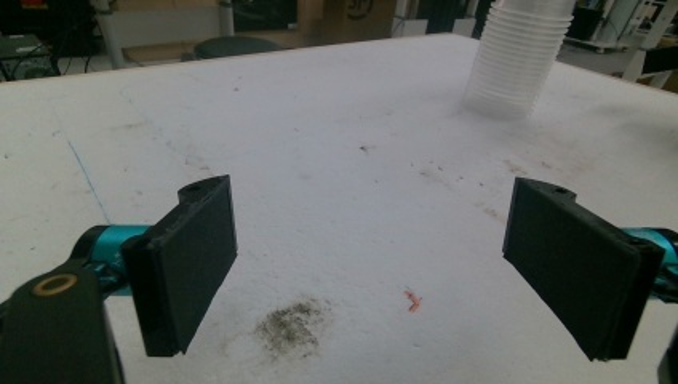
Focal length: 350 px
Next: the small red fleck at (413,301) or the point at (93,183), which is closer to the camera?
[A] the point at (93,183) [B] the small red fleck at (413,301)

[B]

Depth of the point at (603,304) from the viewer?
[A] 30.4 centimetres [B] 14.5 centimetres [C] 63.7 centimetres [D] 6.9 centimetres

[D]

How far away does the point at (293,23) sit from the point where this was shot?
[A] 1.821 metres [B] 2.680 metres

[B]

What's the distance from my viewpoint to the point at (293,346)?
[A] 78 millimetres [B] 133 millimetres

[B]

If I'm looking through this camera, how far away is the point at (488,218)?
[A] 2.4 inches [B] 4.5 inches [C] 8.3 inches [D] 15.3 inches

[C]

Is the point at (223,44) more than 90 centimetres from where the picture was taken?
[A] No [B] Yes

[B]

